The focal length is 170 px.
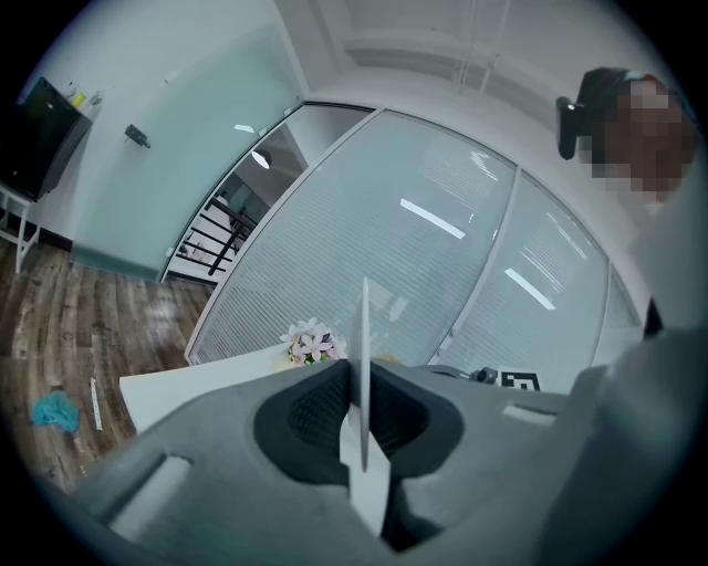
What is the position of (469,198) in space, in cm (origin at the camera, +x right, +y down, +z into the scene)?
(62.2, -43.4, 73.9)

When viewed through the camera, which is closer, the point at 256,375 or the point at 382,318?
the point at 256,375

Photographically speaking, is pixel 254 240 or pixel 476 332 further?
pixel 254 240

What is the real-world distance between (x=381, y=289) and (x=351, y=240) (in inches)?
10.72

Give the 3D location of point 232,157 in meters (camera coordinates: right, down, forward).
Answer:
(-1.094, -1.107, 1.118)

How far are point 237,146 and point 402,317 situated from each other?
1885 millimetres

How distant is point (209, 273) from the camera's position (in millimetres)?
1800

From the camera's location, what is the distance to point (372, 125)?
95.5 centimetres

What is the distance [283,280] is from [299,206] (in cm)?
42.8

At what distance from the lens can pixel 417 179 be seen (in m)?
0.805

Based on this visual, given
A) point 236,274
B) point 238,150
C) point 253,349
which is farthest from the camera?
point 238,150

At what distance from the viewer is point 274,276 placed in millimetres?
811

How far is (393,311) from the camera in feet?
2.264

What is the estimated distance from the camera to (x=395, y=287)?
27.90 inches

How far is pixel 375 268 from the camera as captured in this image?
740 millimetres

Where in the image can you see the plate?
(364, 333)

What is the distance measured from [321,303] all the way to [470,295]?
2.173 ft

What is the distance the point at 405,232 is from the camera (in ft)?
2.471
